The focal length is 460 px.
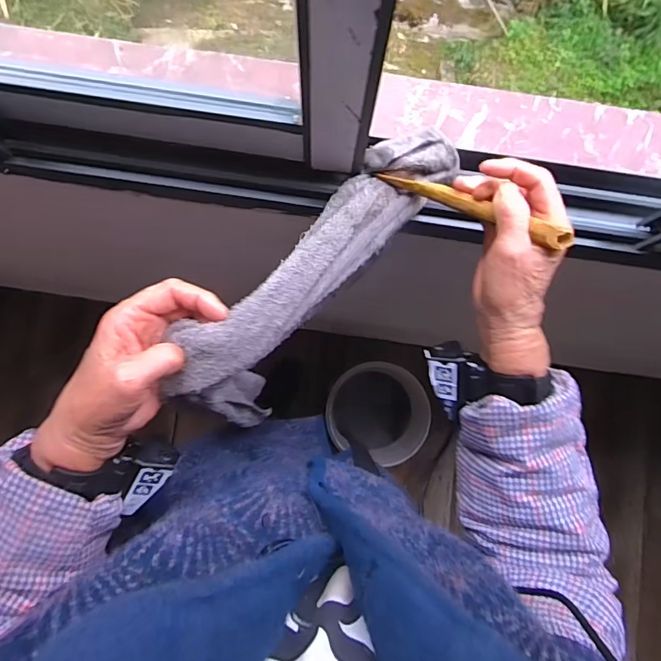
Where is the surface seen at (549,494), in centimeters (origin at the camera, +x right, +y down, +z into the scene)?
(16.8, 12.5, 35.1)

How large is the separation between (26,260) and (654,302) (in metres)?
2.029

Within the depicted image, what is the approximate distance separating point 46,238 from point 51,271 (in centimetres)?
12.1

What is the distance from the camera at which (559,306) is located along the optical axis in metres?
1.585

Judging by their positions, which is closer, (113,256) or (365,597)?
(365,597)

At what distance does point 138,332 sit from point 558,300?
1566mm

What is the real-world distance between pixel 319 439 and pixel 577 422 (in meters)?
0.330

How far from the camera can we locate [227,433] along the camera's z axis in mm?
595

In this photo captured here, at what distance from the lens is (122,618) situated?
0.557 ft

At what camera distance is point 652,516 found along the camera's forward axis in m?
1.281

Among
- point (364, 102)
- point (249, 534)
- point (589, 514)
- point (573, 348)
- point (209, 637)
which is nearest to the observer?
point (209, 637)

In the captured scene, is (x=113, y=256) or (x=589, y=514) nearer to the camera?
(x=589, y=514)

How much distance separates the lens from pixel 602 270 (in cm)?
140.8

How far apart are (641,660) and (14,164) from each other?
187.5cm

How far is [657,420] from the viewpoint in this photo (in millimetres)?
1250

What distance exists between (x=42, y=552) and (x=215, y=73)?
443mm

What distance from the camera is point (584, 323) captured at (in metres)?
1.535

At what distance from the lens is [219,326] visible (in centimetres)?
31.5

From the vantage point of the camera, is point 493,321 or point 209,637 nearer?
point 209,637

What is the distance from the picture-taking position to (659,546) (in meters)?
1.267

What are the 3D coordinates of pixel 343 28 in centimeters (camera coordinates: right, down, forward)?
(0.8, -17.0, 25.9)

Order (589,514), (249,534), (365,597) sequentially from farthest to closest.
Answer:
(589,514), (249,534), (365,597)

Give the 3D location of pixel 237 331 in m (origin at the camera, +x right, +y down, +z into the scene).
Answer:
(-0.065, 0.001, 0.318)
